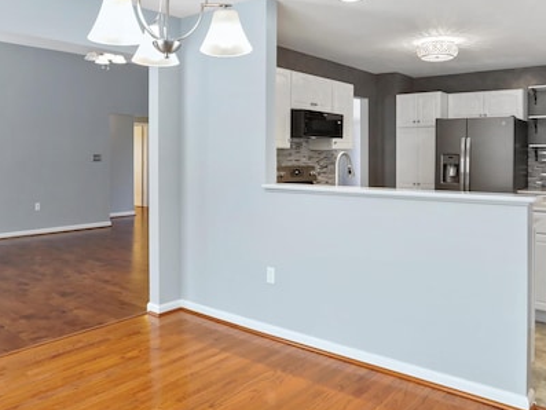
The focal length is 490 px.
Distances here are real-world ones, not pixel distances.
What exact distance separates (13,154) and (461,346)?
21.8 feet

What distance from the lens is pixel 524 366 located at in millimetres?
2534

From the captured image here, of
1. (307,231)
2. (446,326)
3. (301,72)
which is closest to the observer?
(446,326)

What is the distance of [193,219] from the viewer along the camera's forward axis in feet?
12.7

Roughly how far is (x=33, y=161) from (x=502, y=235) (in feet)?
22.4

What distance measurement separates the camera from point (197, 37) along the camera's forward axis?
3.69m

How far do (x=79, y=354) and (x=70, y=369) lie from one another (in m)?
0.22

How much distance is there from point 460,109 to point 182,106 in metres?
4.16

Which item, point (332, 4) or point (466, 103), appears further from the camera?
point (466, 103)

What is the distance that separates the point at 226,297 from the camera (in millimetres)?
3743

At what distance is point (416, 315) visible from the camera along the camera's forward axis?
287 cm

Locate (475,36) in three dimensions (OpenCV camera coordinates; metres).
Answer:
(1.92, -1.61, 4.58)

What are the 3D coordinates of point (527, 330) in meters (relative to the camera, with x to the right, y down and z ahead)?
(1.26, 0.61, 2.52)

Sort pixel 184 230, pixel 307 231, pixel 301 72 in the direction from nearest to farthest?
pixel 307 231, pixel 184 230, pixel 301 72

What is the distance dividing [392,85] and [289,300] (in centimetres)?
427

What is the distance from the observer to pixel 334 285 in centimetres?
318

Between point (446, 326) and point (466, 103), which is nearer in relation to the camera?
point (446, 326)

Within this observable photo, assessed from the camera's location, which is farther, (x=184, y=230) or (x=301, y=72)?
(x=301, y=72)

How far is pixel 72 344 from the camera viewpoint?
10.8 ft

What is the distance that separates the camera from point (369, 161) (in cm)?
671

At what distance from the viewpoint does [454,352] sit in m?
2.75

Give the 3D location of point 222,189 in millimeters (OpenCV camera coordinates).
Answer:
(-384, -127, 3673)

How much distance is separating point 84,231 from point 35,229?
725 millimetres
